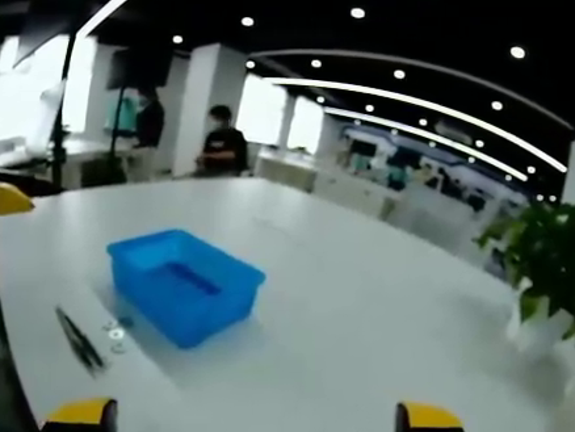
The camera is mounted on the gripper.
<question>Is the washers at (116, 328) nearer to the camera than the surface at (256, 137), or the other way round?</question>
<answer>I'd say the washers at (116, 328).</answer>
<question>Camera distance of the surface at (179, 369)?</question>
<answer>8.2 inches.</answer>
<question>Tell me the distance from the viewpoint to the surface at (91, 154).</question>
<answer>Close to 64.4 inches.</answer>
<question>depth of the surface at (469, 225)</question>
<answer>54.4 inches or so.</answer>
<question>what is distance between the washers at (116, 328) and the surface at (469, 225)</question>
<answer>Just about 66.8 inches.</answer>
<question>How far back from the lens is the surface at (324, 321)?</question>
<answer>The surface at (324, 321) sits about 13.6 inches away.</answer>
